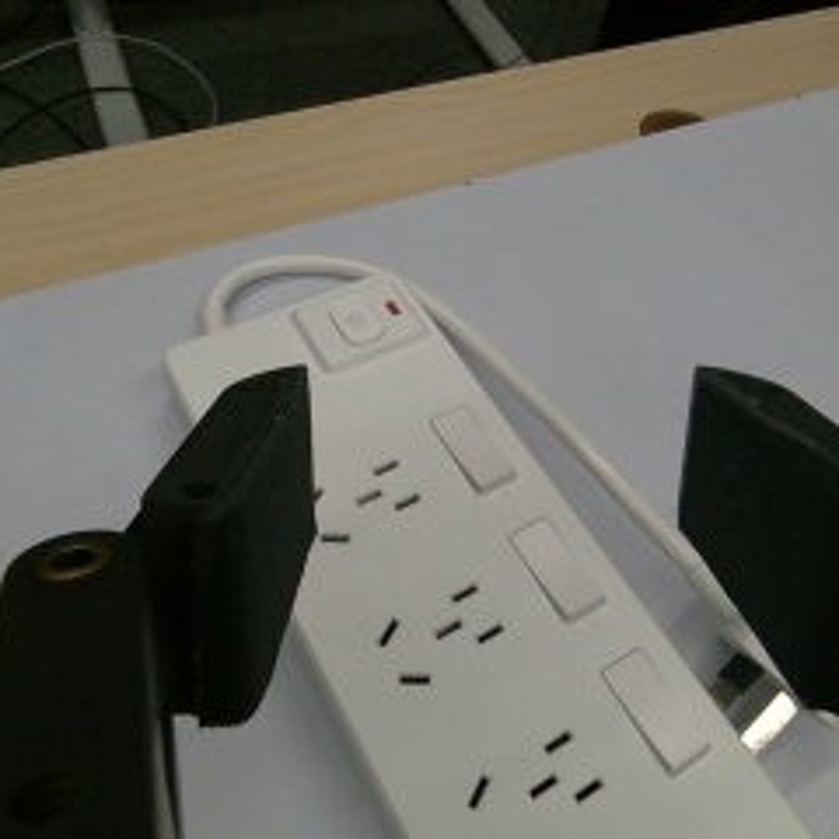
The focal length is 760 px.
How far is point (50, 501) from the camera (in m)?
0.233
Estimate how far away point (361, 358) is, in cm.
24.5
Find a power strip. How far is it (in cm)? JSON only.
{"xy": [536, 725], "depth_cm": 18.9}
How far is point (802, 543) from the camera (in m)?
0.084
